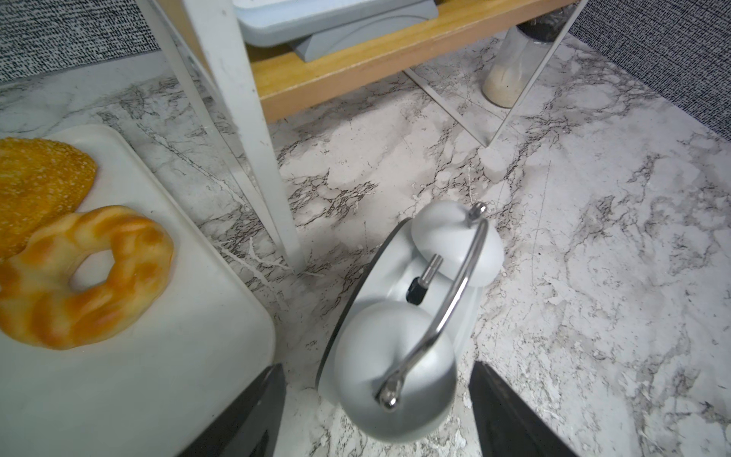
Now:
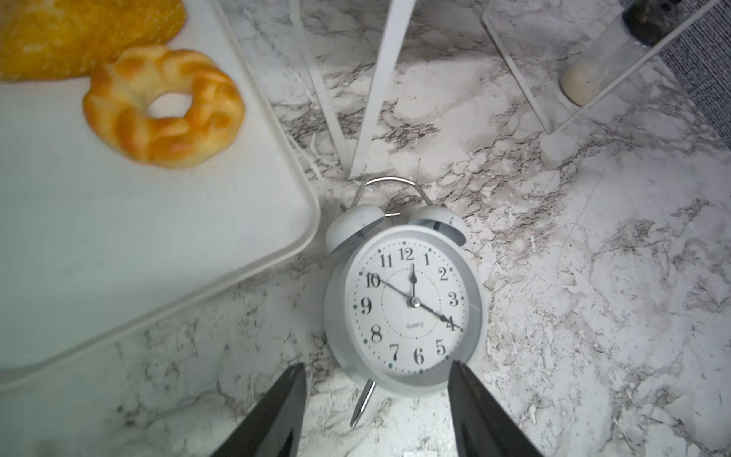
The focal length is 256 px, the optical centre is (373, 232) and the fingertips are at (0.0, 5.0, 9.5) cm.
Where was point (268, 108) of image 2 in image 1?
[196, 231]
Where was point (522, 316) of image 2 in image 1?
[512, 352]
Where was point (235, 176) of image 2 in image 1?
[177, 319]
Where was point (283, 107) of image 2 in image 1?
[213, 222]
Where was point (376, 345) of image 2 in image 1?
out of view
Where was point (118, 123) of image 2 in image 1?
[34, 318]
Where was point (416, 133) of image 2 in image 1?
[355, 197]
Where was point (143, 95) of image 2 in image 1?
[60, 272]
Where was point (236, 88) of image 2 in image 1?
[160, 225]
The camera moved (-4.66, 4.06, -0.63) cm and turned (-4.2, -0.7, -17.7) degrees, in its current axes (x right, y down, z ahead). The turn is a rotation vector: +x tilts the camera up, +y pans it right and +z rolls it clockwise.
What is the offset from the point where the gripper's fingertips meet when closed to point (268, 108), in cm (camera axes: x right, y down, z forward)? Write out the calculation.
Match in image 1: (196, 231)
Lens distortion: small
Without the rotation = (196, 231) rotated by (4.2, 0.7, 17.7) degrees = (210, 159)
Parallax in x = 210 - 268 = -58 px
Pixels from centre = 210 - 373 = -163 px
Depth = (focal length * move right - pixels from centre * move ahead) / parallax = (256 * (-4.66) - (-163) * (-0.63)) / (-58) = (-1192.96 - 102.69) / (-58) = -1295.65 / (-58) = 22.3 cm
Right of the camera ≈ -9.2 cm
Down from the camera ≈ -10.1 cm
Offset = (right, down, depth) - fingertips = (-9.2, -10.1, 22.3) - (0.0, 5.0, 9.5) = (-9.2, -15.1, 12.8) cm
Is that point where the fingertips would close? no
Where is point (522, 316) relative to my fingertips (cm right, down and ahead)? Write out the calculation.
Match in image 1: (512, 352)
Lens distortion: small
Without the rotation = (512, 352) rotated by (4.2, 0.7, 17.7) degrees = (472, 366)
Parallax in x = 472 - 522 = -50 px
Pixels from centre = 472 - 373 = 99 px
Depth = (focal length * move right - pixels from centre * move ahead) / parallax = (256 * (-4.66) - 99 * (-0.63)) / (-50) = (-1192.96 - (-62.37)) / (-50) = -1130.59 / (-50) = 22.6 cm
Right of the camera ≈ 13.2 cm
Down from the camera ≈ 7.0 cm
Offset = (right, down, depth) - fingertips = (13.2, 7.0, 22.6) - (0.0, 5.0, 9.5) = (13.2, 2.0, 13.1) cm
Is that point where the fingertips would close? no
